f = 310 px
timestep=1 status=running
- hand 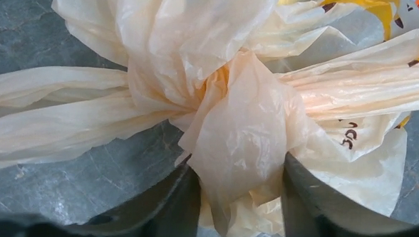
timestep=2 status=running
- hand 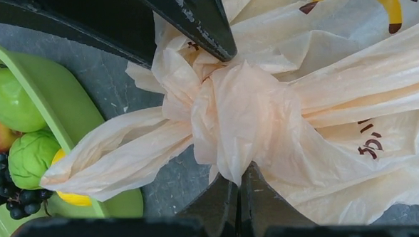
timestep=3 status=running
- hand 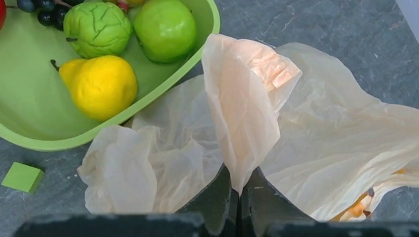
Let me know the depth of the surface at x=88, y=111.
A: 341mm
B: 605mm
A
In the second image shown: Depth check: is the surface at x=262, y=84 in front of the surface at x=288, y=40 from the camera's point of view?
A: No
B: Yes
B
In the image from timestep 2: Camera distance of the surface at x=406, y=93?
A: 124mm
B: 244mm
A
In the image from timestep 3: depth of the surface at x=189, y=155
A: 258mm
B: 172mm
A
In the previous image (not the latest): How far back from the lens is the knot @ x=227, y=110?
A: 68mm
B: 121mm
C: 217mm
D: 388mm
B
